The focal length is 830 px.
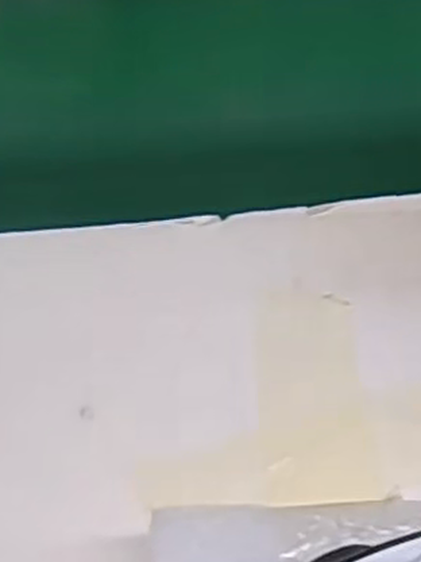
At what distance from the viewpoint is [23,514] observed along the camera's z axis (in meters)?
0.343

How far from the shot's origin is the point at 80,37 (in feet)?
4.109

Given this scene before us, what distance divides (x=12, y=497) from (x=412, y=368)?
18.0 centimetres

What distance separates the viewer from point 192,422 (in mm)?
366

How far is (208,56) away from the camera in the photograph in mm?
1285

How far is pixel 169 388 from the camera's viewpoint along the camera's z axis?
377 mm

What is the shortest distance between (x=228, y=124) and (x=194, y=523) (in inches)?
42.48

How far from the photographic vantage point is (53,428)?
1.198 ft

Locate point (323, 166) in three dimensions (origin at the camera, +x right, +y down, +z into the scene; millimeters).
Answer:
(179, -183, 1321)

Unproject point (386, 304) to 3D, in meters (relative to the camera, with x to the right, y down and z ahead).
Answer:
(0.083, 0.011, 0.397)

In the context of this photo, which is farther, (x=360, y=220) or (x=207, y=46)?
(x=207, y=46)

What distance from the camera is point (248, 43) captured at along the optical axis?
126.8cm

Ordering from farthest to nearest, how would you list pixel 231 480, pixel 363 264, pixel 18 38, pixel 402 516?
pixel 18 38, pixel 363 264, pixel 231 480, pixel 402 516

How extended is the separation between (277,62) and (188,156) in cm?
20.9

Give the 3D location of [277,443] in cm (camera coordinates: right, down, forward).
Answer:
(2.8, 6.8, 36.0)

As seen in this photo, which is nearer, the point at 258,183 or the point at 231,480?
the point at 231,480

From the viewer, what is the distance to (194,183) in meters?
1.363

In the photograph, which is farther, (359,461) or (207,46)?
(207,46)

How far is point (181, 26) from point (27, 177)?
344 mm

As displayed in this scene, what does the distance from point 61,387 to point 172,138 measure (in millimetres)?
999

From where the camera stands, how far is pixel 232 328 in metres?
0.393

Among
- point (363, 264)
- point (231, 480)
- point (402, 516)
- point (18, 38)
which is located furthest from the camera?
point (18, 38)

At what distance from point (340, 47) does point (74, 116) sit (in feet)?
1.413
